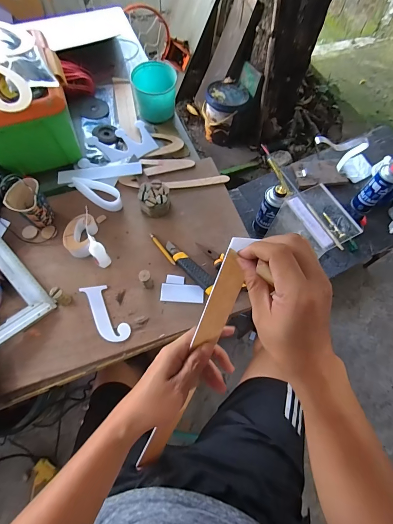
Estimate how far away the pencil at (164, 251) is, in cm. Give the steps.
Edges: (150, 234), (175, 265)
Physical span across the line of sight ≈ 9.2 cm
Apparent span = √((175 - 150)² + (265 - 234)²) = 40 px
Focal length ≈ 290 px
Depth = focal length × physical span / apparent span = 290 × 9.2 / 40 = 66.7 cm
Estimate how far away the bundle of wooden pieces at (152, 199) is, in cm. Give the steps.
Edges: (154, 181), (154, 218)
Physical span across the line of sight ≈ 8.8 cm
Apparent span = 218 - 181 = 37 px
Depth = focal length × physical span / apparent span = 290 × 8.8 / 37 = 69.0 cm
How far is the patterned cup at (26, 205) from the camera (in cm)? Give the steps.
Edges: (6, 192), (53, 222)
Physical span across the line of sight ≈ 12.6 cm
Apparent span = √((53 - 6)² + (222 - 192)²) = 56 px
Depth = focal length × physical span / apparent span = 290 × 12.6 / 56 = 65.2 cm
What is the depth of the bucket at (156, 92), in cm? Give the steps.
Edges: (153, 60), (153, 124)
Physical span across the line of sight ≈ 18.2 cm
Apparent span = 124 - 60 = 64 px
Depth = focal length × physical span / apparent span = 290 × 18.2 / 64 = 82.5 cm
